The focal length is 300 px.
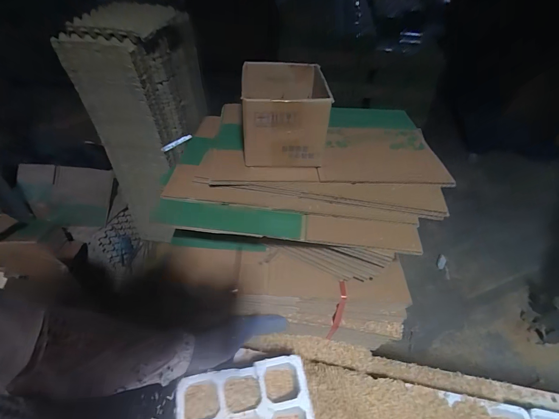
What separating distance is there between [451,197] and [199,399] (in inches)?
74.33

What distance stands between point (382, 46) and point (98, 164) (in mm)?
1598

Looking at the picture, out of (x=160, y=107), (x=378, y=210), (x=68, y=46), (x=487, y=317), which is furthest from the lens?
(x=487, y=317)

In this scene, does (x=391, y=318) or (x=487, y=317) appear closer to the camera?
(x=391, y=318)

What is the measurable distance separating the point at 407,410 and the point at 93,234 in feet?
4.626

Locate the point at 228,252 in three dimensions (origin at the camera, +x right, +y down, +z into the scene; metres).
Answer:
(-0.093, 0.079, 0.554)

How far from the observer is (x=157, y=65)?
3.985ft

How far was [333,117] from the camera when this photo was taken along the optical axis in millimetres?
671

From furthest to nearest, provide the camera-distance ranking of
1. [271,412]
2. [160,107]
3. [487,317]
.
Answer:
[487,317], [160,107], [271,412]

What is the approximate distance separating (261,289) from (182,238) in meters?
0.182

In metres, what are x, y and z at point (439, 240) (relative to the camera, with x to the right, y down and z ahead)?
(0.907, 0.174, 1.722)

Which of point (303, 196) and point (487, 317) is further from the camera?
point (487, 317)

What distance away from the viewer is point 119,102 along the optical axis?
1113mm

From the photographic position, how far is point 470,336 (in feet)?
4.481

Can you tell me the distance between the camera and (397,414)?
18.45 inches

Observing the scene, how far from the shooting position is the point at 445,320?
4.759 feet

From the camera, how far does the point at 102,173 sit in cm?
145.4

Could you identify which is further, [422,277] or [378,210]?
[422,277]

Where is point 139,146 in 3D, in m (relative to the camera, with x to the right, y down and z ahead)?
(-0.584, -0.262, 1.271)

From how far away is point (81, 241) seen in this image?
1.359 m

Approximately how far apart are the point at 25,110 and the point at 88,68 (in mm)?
735

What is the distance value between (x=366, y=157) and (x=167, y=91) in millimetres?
1030

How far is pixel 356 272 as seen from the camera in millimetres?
511
